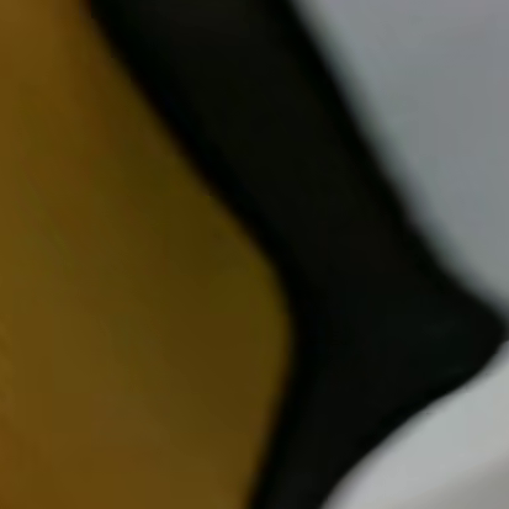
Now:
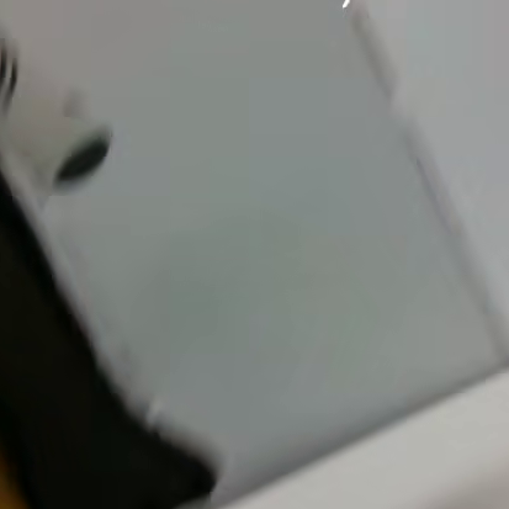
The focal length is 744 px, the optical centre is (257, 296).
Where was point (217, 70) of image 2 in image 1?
out of view
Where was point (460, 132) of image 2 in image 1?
out of view
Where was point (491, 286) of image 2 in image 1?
out of view
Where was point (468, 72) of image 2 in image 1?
out of view
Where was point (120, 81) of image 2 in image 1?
out of view
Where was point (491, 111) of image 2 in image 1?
out of view
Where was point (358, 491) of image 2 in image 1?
out of view
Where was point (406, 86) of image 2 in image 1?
out of view
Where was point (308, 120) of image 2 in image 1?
out of view
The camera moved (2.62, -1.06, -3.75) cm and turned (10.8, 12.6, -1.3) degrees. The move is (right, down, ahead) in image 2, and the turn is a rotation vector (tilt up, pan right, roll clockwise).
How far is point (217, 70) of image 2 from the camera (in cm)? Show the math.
In image 1: out of view, so can't triangulate
Estimated depth ≈ 77.5 cm
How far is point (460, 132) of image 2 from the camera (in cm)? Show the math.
In image 1: out of view, so can't triangulate
Estimated depth ≈ 74.9 cm
